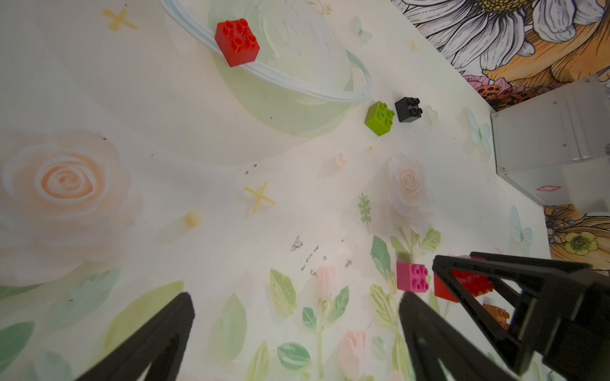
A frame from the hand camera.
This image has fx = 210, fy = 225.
Reading the picture as a north-up map, is the lime-green brick at (380, 116) further north than the magenta-pink brick at (411, 274)? Yes
Which of the magenta-pink brick at (411, 274) or the lime-green brick at (380, 116) would a wiper moving downward from the image's top border reach sooner? The lime-green brick
